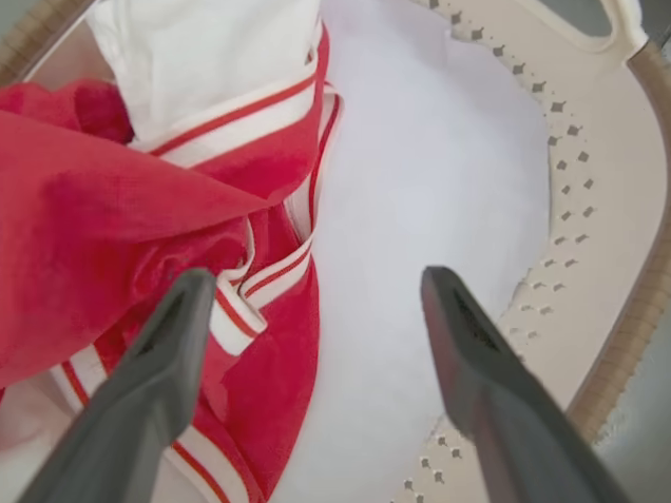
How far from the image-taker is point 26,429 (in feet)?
0.57

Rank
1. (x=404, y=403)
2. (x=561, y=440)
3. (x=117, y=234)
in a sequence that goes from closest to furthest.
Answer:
(x=561, y=440)
(x=117, y=234)
(x=404, y=403)

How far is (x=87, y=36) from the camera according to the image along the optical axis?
176 mm

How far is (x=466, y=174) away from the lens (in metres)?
0.27

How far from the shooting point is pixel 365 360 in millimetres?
259

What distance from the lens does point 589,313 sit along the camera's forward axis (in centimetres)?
20.8

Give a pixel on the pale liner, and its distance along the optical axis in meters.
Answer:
[443, 176], 0.266 meters

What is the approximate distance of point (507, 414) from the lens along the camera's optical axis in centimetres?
7.3

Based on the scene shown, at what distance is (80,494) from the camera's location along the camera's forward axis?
0.06 meters

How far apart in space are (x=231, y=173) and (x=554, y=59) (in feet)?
0.48

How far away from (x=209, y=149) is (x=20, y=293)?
0.255ft

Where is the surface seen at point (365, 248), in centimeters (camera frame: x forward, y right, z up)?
(26.4, 1.5, 0.2)

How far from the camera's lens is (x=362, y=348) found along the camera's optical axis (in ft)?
0.85

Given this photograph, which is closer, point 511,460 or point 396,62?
point 511,460

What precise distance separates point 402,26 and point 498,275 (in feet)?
0.43

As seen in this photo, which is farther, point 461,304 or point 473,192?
point 473,192

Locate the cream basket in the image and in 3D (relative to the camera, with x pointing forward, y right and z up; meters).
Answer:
(624, 188), at (0.219, 0.120, 0.026)

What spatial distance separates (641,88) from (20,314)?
225 millimetres

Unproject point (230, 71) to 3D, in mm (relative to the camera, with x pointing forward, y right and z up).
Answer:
(183, -38, 65)
